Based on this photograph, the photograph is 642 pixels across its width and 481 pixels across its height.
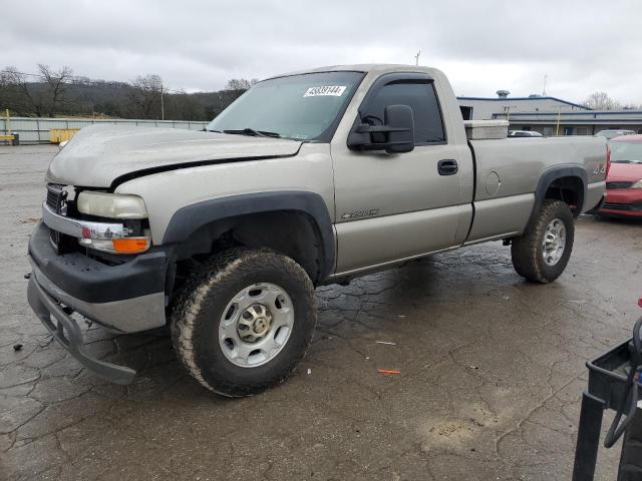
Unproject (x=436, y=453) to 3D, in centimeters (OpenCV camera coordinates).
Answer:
(58, 106, 255)

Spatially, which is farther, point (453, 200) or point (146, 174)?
point (453, 200)

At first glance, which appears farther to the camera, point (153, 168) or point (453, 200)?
point (453, 200)

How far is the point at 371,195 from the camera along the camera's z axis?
3.45m

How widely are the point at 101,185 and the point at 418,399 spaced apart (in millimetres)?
2136

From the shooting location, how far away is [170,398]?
3033 millimetres

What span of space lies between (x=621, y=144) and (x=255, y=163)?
10516mm

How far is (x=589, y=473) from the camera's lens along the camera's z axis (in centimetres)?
170

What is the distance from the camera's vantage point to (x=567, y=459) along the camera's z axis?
2.51 metres

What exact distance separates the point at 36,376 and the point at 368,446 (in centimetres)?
214

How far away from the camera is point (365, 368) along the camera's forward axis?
3.44 meters

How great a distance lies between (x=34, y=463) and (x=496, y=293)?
407cm

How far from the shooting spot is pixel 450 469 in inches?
96.0

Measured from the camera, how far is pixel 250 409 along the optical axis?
2.94 meters

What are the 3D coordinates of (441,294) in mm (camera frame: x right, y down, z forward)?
(1177, 522, 4988)

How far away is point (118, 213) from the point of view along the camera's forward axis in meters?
2.50

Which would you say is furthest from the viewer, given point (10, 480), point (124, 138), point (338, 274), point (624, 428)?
point (338, 274)

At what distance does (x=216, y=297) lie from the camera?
2771 mm

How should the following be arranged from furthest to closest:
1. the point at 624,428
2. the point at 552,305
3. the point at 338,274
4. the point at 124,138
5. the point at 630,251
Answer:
1. the point at 630,251
2. the point at 552,305
3. the point at 338,274
4. the point at 124,138
5. the point at 624,428

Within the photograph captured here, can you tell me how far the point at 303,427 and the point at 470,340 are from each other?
170 centimetres

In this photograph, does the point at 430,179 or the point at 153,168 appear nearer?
the point at 153,168

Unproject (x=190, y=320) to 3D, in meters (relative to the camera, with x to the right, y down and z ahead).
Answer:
(-0.69, 0.42, 2.72)

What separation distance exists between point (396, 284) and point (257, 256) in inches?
104
